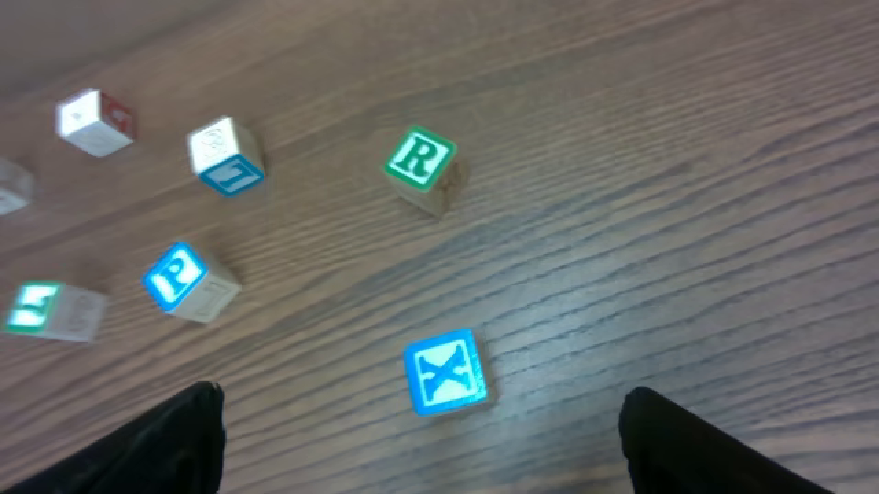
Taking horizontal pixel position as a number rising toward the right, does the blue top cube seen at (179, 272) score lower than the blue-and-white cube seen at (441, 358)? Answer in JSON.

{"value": "yes"}

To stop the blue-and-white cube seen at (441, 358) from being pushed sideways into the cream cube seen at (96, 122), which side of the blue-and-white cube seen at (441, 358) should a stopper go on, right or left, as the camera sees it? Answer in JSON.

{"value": "left"}

